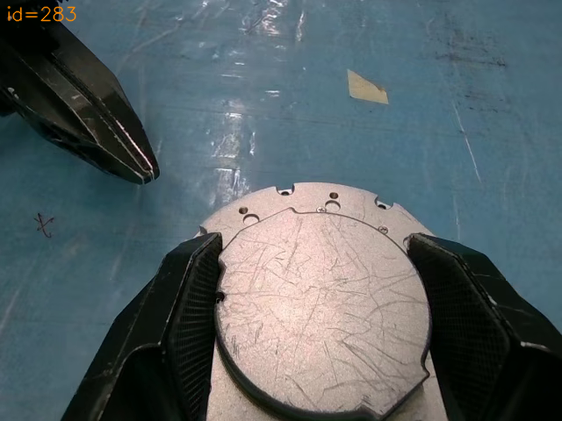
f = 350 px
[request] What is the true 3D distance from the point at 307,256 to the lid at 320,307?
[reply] around 15mm
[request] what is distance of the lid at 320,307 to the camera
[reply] around 81mm
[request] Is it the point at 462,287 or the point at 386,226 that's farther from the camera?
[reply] the point at 386,226
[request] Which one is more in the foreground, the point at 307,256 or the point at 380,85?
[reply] the point at 307,256
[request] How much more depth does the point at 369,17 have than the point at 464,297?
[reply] around 192mm
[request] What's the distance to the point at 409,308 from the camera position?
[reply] around 80mm
